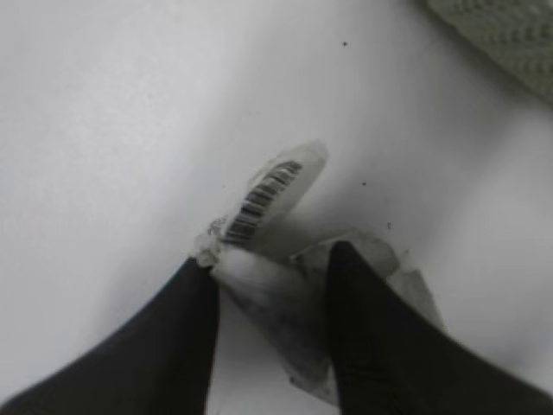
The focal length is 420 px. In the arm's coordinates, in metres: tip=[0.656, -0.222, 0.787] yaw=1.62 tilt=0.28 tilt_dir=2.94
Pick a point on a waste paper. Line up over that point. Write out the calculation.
Waste paper: pixel (276, 194)
Where the gripper would land: (274, 280)
Error right in the picture ≈ 0.000 m
Error up in the picture ≈ 0.026 m
Picture right, in the arm's axes = (cos(yaw), sin(yaw)) = (cos(1.62), sin(1.62)) = (-0.049, 0.999)
Picture up, in the arm's axes = (-sin(yaw), cos(yaw)) = (-0.999, -0.049)
Move = error right * picture right + error up * picture up = 0.000 * (-0.049, 0.999) + 0.026 * (-0.999, -0.049) = (-0.026, -0.001) m
New position = tip + move = (0.656, -0.222) + (-0.026, -0.001) = (0.630, -0.223) m
Length of the move = sqrt((-0.026)^2 + (-0.001)^2) = 0.026 m
Already lined up (within 0.02 m)? 0.026 >= 0.02, so no
